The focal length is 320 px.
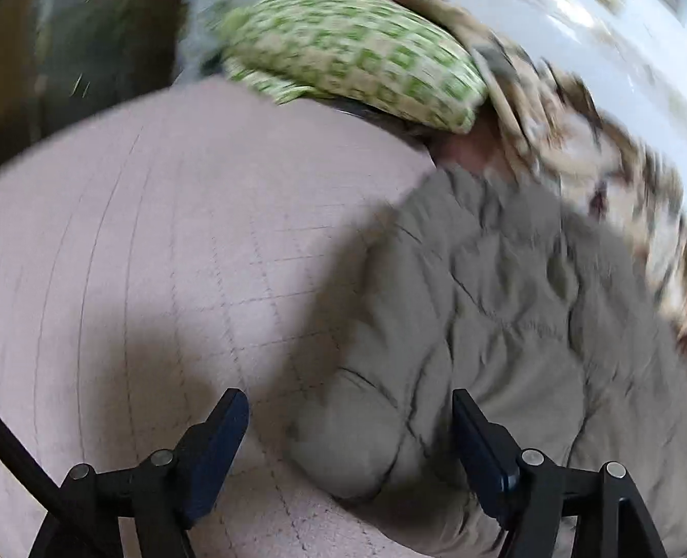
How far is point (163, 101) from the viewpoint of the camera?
16.39 inches

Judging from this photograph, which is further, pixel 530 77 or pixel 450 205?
pixel 530 77

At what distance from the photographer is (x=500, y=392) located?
11.7 cm

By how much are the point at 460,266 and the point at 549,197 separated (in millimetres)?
157

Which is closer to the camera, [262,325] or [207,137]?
[262,325]

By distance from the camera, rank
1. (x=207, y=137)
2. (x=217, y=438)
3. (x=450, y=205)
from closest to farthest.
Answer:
(x=217, y=438)
(x=450, y=205)
(x=207, y=137)

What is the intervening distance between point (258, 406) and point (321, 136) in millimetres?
403

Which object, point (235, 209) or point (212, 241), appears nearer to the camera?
point (212, 241)

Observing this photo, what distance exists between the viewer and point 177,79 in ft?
2.234

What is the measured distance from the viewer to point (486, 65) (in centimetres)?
40.5

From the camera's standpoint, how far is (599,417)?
11.3 cm

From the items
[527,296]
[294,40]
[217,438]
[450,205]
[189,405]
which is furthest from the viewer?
[294,40]

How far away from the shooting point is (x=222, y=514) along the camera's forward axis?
4.27 inches

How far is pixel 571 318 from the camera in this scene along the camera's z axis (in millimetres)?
158

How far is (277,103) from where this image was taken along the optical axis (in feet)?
1.598

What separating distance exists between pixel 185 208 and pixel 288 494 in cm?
23.5

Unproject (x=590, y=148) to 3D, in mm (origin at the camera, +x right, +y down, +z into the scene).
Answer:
(506, -286, 464)

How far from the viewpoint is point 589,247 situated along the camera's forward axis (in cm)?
20.2

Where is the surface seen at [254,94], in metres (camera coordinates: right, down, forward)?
(-0.163, -0.346, 0.497)

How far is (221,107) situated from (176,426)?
477 mm

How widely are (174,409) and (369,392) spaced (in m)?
0.106

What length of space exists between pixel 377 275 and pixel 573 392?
0.393 ft

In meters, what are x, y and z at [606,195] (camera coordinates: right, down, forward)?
(0.526, -0.184, 0.455)
